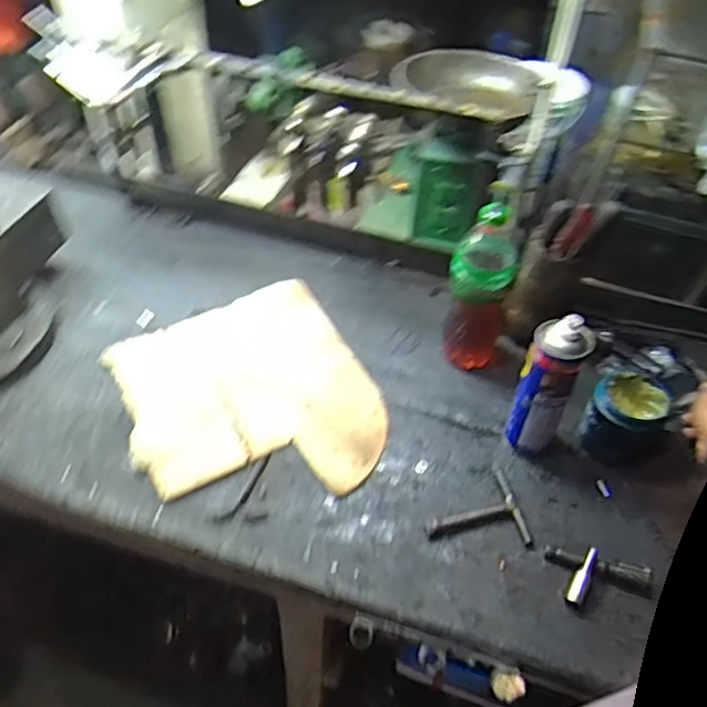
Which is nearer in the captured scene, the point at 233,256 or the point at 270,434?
the point at 270,434

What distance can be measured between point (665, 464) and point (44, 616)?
1.27m

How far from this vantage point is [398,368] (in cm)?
96.4

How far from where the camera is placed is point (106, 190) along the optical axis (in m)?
1.22

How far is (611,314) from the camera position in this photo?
101.5 centimetres

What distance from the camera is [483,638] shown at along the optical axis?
0.72 metres

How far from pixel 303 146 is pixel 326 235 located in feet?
0.68

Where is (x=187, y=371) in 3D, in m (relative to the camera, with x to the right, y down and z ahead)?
(-0.237, 0.026, 0.911)

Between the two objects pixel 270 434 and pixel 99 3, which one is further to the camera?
pixel 99 3

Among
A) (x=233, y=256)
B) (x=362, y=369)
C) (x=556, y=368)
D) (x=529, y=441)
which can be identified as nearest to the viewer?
(x=556, y=368)

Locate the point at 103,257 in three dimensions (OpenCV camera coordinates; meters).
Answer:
(-0.428, -0.164, 1.090)

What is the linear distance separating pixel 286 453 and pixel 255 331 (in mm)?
212

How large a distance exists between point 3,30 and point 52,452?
3.131 feet

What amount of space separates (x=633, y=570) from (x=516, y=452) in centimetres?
19.7

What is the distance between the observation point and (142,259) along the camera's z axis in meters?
1.09

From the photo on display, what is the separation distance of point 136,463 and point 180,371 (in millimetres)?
145

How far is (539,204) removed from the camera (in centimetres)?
136.2

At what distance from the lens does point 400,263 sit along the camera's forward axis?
1.13 metres

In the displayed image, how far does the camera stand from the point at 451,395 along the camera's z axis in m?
0.92

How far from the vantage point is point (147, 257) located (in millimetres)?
1098

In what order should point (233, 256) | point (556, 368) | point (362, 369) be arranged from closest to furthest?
point (556, 368), point (362, 369), point (233, 256)

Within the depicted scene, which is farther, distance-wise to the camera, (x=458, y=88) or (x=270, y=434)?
(x=458, y=88)

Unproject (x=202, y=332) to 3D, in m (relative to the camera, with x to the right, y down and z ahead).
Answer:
(-0.233, -0.032, 0.978)
